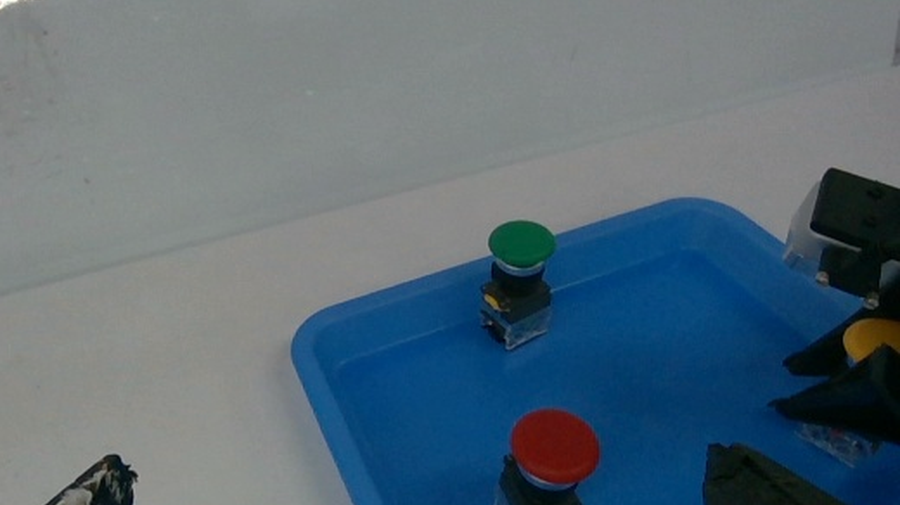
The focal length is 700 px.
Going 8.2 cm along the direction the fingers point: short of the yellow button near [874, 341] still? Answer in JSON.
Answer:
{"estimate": true}
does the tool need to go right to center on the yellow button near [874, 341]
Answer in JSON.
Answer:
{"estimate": true}
